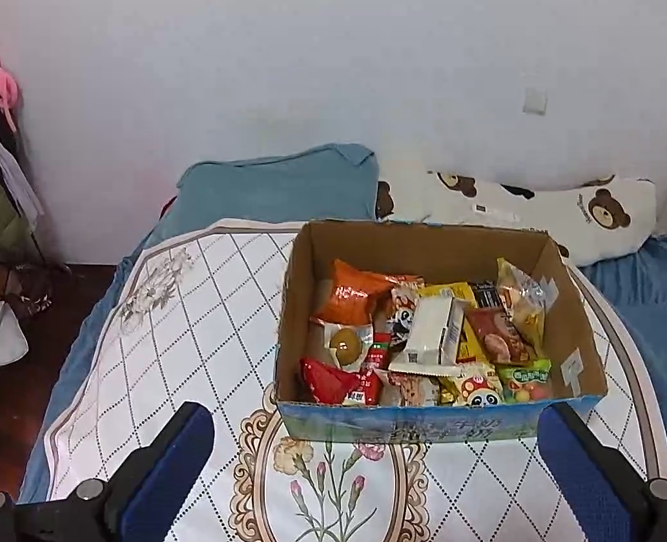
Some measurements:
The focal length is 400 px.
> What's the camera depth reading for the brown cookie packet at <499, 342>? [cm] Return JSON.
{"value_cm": 41.6}
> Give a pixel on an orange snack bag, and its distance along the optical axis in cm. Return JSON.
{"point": [354, 293], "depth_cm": 48.0}
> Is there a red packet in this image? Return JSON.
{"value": true}
